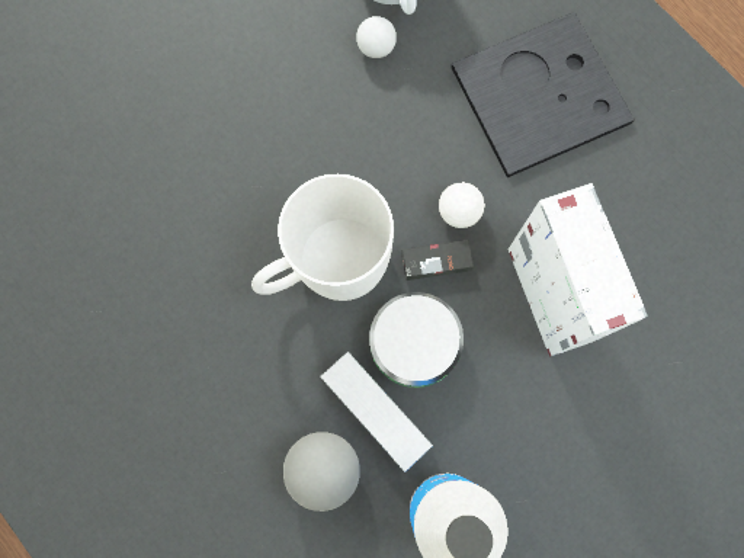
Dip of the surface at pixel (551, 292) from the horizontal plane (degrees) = 90
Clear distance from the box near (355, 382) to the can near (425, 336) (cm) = 1
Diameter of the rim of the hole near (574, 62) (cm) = 2
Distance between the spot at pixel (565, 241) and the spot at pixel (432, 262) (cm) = 17
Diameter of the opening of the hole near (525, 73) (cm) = 5
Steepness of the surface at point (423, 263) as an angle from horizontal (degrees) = 0
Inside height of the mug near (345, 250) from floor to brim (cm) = 11
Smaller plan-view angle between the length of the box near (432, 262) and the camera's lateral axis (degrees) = 9
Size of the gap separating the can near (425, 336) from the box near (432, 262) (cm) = 2
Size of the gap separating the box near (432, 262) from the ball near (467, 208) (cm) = 1
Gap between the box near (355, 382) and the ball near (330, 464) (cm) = 2
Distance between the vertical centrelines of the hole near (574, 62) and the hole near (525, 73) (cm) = 5
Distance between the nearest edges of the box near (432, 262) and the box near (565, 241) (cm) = 4
